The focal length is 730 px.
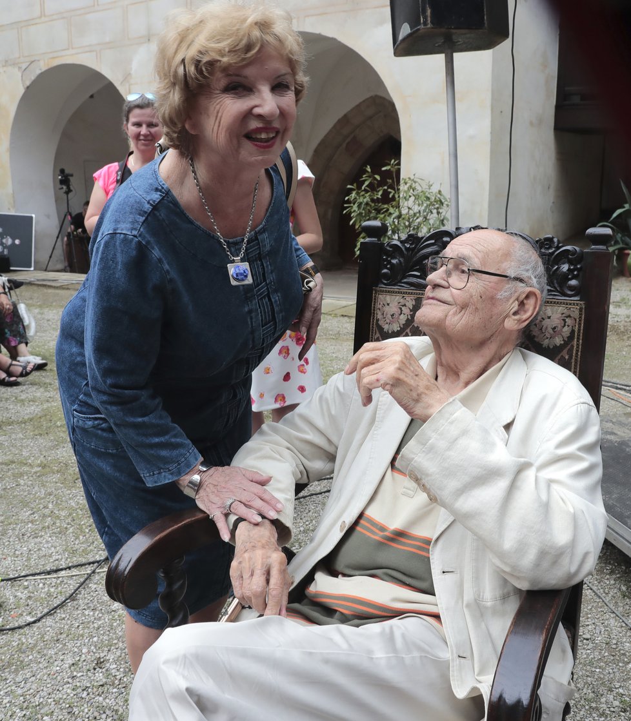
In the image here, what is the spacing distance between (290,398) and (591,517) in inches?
74.9

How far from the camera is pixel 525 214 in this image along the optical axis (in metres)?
8.53

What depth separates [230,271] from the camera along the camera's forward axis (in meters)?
1.57

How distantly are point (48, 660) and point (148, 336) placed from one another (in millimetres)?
1402

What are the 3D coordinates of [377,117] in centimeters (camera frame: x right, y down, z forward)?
(100, -394, 1189)

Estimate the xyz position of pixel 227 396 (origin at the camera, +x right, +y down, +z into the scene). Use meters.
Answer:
(-0.21, 0.09, 1.79)

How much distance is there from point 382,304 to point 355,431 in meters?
0.50

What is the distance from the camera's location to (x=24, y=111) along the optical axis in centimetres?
1140

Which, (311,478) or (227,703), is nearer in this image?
(227,703)

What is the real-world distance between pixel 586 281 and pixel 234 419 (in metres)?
0.97

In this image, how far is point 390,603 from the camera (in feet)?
5.17

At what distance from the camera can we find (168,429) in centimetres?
155

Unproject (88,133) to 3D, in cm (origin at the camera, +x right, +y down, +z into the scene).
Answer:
(-445, -444, 1438)

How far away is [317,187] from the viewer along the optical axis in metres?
12.6

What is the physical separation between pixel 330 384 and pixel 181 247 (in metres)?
0.62

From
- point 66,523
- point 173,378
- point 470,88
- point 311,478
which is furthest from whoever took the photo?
point 470,88

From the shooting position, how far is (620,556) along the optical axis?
285 centimetres

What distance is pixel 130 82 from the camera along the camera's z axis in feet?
32.3

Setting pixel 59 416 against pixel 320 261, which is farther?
pixel 320 261

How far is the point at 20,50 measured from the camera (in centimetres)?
1085

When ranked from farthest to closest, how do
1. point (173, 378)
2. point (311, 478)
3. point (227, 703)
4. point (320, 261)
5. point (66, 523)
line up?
point (320, 261) > point (66, 523) > point (311, 478) > point (173, 378) > point (227, 703)

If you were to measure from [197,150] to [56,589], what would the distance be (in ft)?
6.28

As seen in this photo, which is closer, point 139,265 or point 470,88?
point 139,265
